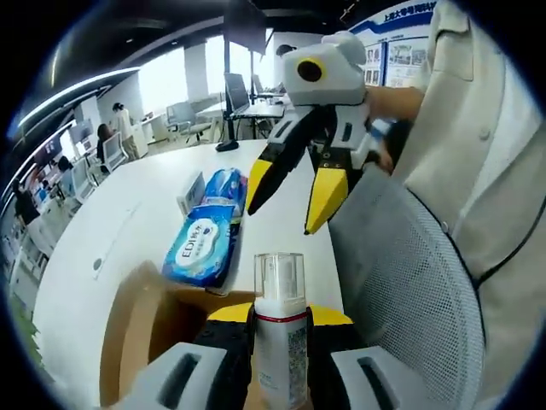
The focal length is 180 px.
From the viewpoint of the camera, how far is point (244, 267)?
12.12 inches

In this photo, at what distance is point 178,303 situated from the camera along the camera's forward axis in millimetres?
198

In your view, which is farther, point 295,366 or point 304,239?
point 304,239

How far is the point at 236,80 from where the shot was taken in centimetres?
77.7

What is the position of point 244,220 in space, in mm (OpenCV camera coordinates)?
(-82, -5, 392)

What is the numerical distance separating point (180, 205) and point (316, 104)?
36.0 centimetres

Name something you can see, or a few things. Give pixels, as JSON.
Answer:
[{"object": "clear-capped spray bottle", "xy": [281, 335]}]

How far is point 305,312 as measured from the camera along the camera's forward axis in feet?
0.332

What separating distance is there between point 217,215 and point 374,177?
0.311 metres

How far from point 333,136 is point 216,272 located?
0.239 metres

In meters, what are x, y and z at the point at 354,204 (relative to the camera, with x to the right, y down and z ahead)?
(0.141, -0.036, 0.328)

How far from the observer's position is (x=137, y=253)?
32.2 centimetres

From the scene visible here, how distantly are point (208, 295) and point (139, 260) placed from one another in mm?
264

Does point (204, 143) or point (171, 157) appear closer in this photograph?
point (171, 157)

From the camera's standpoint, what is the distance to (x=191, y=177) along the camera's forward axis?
421mm

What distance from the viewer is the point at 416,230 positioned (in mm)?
204

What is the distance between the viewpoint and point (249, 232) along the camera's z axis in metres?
0.367

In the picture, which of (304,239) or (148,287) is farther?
(304,239)
